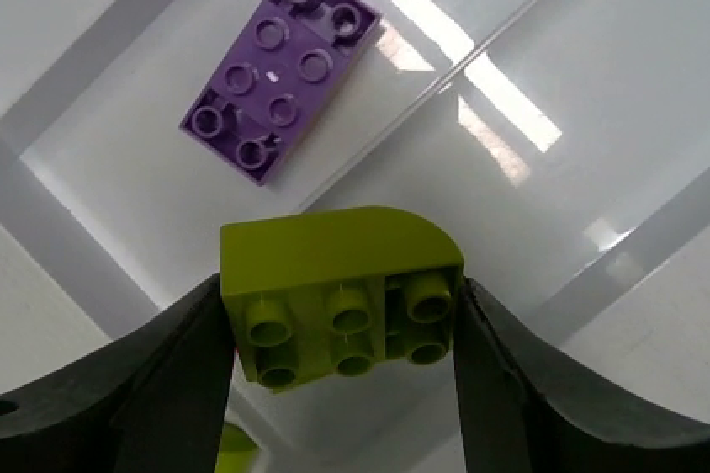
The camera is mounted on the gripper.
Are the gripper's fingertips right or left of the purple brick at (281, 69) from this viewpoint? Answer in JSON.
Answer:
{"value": "right"}
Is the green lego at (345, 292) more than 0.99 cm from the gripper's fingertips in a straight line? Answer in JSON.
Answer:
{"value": true}
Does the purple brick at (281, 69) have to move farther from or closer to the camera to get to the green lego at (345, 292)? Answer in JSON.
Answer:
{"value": "closer"}
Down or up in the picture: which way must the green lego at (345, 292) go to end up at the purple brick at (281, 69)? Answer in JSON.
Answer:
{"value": "up"}
